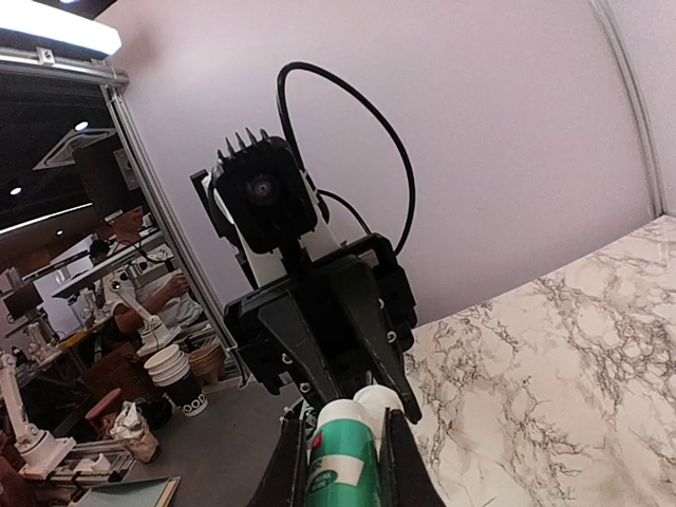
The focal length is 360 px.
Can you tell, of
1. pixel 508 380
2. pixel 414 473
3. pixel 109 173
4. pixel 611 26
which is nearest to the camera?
pixel 414 473

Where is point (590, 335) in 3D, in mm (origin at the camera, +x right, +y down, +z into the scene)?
(367, 118, 410)

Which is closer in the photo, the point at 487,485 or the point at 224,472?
the point at 487,485

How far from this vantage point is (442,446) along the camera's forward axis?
376 mm

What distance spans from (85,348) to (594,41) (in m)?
3.911

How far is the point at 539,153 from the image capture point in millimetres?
615

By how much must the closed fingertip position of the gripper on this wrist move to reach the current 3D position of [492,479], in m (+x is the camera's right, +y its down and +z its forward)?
(0.168, 0.183, 0.205)

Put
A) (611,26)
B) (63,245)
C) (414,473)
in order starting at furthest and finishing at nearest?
(63,245) → (611,26) → (414,473)

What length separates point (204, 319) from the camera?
1.323 m

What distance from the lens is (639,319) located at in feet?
1.226

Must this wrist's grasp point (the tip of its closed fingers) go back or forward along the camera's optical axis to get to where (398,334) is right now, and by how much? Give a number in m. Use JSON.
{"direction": "forward", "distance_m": 0.112}

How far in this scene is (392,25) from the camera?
0.581m

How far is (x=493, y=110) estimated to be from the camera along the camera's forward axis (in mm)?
604

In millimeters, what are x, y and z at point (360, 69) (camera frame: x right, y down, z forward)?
(58, -334, 611)

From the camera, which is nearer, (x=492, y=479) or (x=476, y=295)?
(x=492, y=479)

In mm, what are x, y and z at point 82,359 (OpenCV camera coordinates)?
(-2277, 1004, 2738)

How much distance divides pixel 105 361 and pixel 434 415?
290.9 centimetres

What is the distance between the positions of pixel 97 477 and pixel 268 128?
770 millimetres

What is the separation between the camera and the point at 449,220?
66.9 centimetres

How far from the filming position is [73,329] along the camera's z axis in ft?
9.756

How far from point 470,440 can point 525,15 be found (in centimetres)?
74.3

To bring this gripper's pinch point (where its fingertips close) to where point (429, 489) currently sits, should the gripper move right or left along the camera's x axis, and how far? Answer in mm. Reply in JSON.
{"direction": "right", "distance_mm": 19}

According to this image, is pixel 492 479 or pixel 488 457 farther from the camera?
pixel 488 457

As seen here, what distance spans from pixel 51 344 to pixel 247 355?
3.243m

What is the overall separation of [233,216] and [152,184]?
649 mm

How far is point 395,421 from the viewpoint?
8.5 cm

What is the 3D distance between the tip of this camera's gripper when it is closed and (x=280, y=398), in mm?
592
